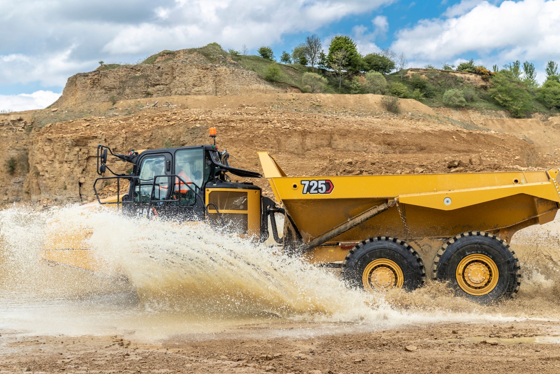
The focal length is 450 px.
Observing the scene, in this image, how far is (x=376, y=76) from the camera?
45931 mm

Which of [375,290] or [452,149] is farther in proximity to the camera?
[452,149]

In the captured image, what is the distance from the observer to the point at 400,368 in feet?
11.9

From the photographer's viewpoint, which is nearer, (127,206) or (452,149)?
(127,206)

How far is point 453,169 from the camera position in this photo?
19343mm

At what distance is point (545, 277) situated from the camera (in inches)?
267

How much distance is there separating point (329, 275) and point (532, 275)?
3291 millimetres

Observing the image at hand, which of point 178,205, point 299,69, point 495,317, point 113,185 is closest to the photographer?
point 495,317

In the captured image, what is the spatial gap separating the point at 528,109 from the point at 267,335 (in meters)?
50.7

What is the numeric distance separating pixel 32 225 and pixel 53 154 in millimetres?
23636

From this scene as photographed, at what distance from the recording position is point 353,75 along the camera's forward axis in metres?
52.9

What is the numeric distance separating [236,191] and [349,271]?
6.32 feet

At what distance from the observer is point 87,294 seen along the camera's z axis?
752 cm

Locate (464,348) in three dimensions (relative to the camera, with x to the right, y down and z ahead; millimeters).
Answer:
(1665, 1453, 4085)

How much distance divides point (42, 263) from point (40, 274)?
290 cm

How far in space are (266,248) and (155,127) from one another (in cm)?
2219

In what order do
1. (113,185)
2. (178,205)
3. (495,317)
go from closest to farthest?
(495,317) → (178,205) → (113,185)

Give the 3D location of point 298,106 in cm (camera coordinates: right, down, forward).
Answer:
(128, -547, 3083)

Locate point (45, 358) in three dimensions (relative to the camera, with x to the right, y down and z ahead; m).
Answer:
(-2.16, 1.58, 4.13)

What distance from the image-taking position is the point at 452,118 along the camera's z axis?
40579mm

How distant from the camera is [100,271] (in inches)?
249

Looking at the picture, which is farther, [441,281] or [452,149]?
[452,149]

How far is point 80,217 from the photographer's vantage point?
22.3 ft
